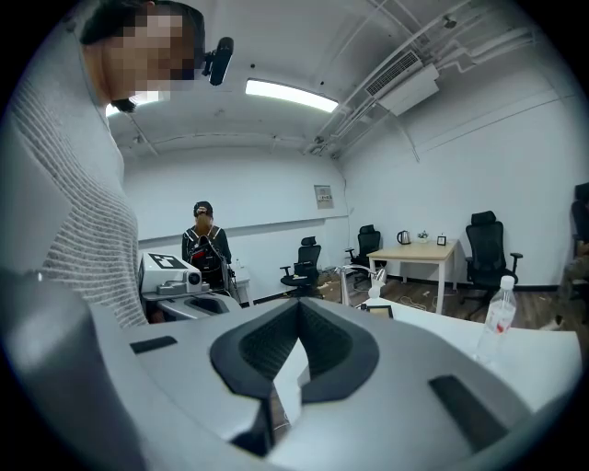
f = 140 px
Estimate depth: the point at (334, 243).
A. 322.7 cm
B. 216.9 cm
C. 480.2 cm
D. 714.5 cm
A
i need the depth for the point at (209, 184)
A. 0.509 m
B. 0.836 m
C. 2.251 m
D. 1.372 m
C
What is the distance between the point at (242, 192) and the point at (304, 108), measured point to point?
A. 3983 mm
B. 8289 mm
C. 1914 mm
C
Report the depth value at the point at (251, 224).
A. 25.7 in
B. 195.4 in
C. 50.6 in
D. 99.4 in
D
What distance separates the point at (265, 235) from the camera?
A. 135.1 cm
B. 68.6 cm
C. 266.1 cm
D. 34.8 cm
C
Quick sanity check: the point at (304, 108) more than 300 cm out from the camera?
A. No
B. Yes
A
